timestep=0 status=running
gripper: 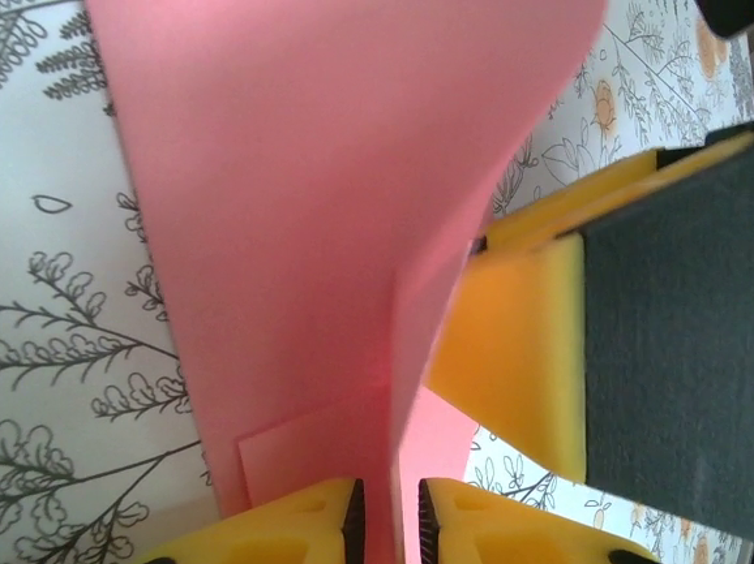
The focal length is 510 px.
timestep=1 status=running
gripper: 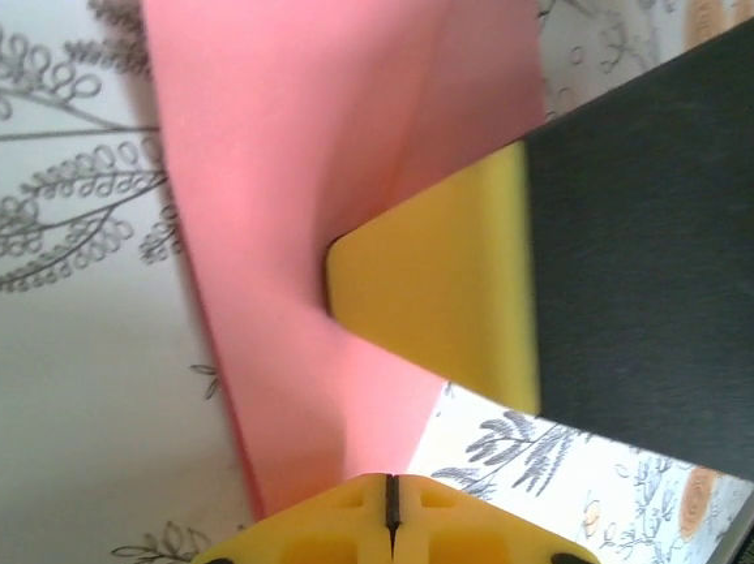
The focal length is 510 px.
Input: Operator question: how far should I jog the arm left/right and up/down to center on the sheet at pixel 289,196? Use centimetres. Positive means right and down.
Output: (-1.8, -5.2)
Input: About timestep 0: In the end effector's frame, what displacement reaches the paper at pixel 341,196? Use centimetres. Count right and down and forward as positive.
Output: (-1.0, -4.9, 3.1)
